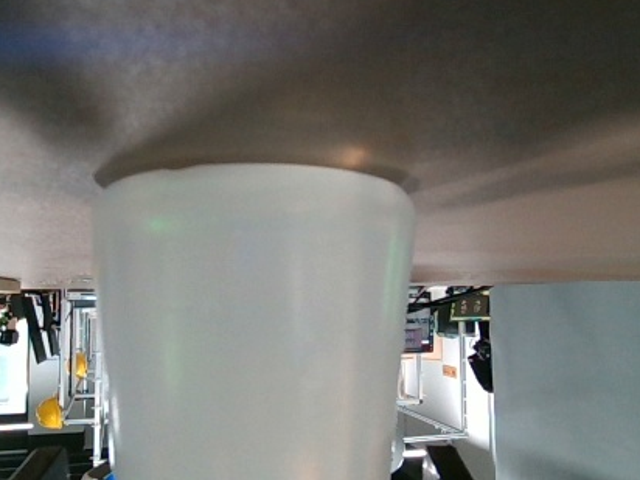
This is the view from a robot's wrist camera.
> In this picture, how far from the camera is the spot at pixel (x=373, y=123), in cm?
8 cm.
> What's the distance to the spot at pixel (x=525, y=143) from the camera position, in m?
About 0.10 m from the camera.
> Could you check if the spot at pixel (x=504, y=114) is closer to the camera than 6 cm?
No
